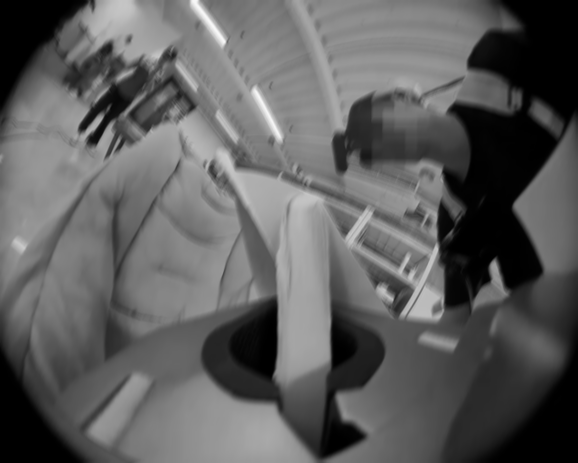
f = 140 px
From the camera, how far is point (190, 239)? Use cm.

Roughly 41.1 centimetres from the viewpoint.

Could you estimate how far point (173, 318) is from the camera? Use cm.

It's about 29.4 centimetres away.

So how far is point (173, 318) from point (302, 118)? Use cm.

~319.8 centimetres

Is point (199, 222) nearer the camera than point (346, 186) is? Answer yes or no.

yes

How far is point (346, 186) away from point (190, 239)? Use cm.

Approximately 276.2 centimetres.

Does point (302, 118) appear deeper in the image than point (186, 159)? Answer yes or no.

yes

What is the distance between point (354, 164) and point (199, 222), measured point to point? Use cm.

They're about 243.9 centimetres apart.

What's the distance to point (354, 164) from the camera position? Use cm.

It's about 204.4 centimetres away.

